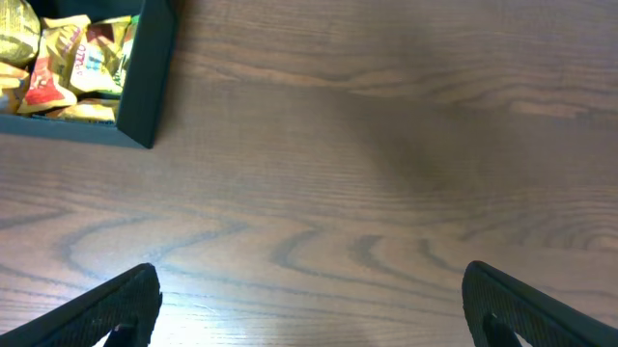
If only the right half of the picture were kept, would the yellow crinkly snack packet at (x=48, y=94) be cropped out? yes
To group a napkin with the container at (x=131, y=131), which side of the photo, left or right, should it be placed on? left
